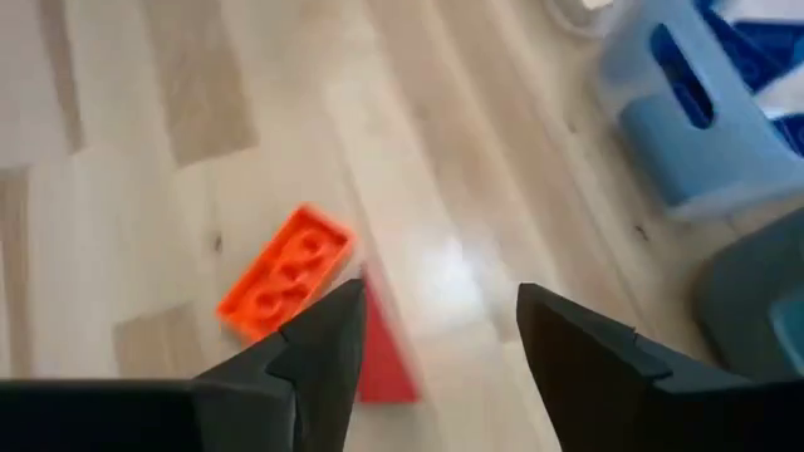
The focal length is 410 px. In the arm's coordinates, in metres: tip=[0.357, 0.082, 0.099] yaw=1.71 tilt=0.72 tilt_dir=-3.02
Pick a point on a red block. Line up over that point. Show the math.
Red block: at (382, 364)
Spot straight below the gripper: (424, 336)
Error right in the picture ~ -0.019 m
Error up in the picture ~ -0.014 m
Picture right, in the arm's axes = (cos(yaw), sin(yaw)) = (cos(1.71), sin(1.71)) = (-0.139, 0.990)
Picture up, in the arm's axes = (-sin(yaw), cos(yaw)) = (-0.990, -0.139)
Move = error right * picture right + error up * picture up = -0.019 * (-0.139, 0.990) + (-0.014) * (-0.990, -0.139) = (0.017, -0.017) m
Goal = tip + move = (0.357, 0.082) + (0.017, -0.017) = (0.374, 0.065) m
Distance to move = sqrt(0.017**2 + (-0.017)**2) = 0.024 m
Lined up to begin with (within 0.02 m)? 0.024 >= 0.02, so no
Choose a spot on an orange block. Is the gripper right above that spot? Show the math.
Orange block: at (283, 273)
Spot straight below the gripper: (424, 336)
Error right in the picture ~ -0.067 m
Error up in the picture ~ 0.027 m
Picture right, in the arm's axes = (cos(yaw), sin(yaw)) = (cos(1.71), sin(1.71)) = (-0.139, 0.990)
Picture up, in the arm's axes = (-sin(yaw), cos(yaw)) = (-0.990, -0.139)
Move = error right * picture right + error up * picture up = -0.067 * (-0.139, 0.990) + 0.027 * (-0.990, -0.139) = (-0.017, -0.070) m
Goal = tip + move = (0.357, 0.082) + (-0.017, -0.070) = (0.340, 0.012) m
Distance to move = sqrt((-0.017)**2 + (-0.070)**2) = 0.072 m
Lined up (within 0.02 m)? 0.072 >= 0.02, so no
